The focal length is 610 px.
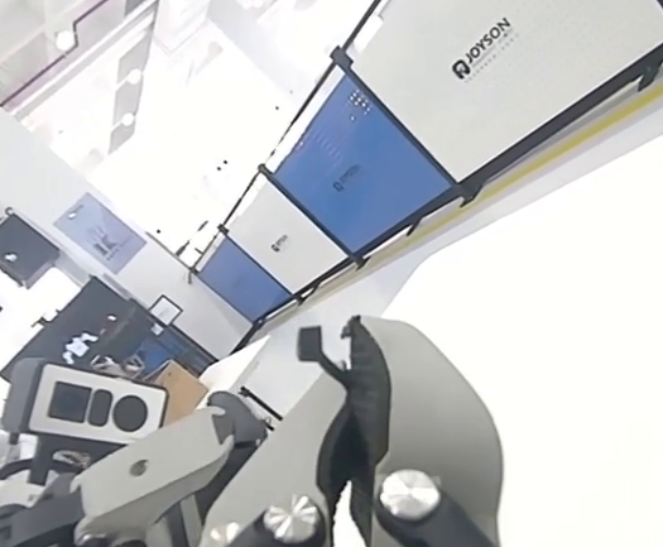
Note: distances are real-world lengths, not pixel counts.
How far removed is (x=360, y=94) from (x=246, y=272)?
2.290 metres

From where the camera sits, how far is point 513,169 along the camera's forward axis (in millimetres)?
2961

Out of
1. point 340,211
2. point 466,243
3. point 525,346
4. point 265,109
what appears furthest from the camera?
point 265,109

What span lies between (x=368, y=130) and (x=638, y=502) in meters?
3.262

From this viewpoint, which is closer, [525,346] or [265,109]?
[525,346]

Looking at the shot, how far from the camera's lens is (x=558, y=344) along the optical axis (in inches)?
14.91

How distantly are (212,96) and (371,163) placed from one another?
12.712ft

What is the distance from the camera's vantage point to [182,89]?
6.864 metres

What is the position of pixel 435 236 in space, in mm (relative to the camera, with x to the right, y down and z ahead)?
(607, -180, 3194)

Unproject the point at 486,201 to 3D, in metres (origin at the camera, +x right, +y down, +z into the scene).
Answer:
(0.817, -0.342, 2.941)

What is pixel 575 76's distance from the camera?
2.527 metres

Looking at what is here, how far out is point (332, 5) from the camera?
7.051 metres

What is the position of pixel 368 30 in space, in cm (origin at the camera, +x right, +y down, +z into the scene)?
(20.8, -112.9, 295.0)

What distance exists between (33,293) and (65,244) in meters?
0.813

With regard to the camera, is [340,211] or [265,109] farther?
[265,109]

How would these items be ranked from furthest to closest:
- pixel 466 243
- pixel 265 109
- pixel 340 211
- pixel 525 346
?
pixel 265 109, pixel 340 211, pixel 466 243, pixel 525 346

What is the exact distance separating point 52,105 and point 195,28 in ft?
5.755

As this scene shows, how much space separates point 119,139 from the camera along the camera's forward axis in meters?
6.915

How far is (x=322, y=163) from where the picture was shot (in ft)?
12.278

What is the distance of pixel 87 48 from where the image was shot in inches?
264.63

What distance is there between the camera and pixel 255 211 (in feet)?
14.539

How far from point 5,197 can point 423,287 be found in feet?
17.066
